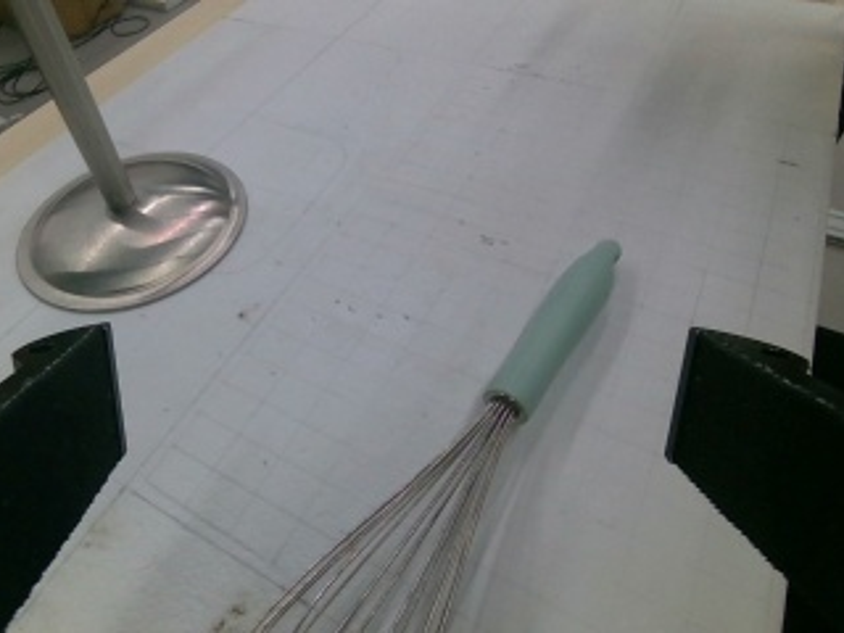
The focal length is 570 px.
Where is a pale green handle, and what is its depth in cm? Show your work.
Pixel: (576, 296)
Edges: (537, 312), (579, 339)
Span in the image = √((579 - 537)² + (339 - 312)²) = 50 px
True span ≈ 2.3 cm
Distance from the camera = focal length × true span / span in the image = 570 × 2.3 / 50 = 26.2 cm
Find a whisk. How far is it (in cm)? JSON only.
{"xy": [381, 584], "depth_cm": 22.1}
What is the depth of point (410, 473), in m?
0.249
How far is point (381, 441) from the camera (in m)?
0.259
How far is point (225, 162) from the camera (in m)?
0.405
